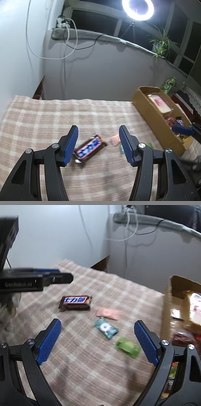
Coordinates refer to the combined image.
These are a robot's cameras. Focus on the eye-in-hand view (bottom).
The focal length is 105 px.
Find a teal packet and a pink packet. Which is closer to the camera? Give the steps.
Teal packet: at (106, 327), depth ≈ 18.7 cm
Pink packet: at (108, 313), depth ≈ 21.1 cm
Comparison: 18.7 < 21.1
Closer: teal packet
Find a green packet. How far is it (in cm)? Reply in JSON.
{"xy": [127, 347], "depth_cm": 15.6}
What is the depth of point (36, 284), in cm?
9.2
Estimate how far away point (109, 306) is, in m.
0.230
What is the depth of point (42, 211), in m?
0.251
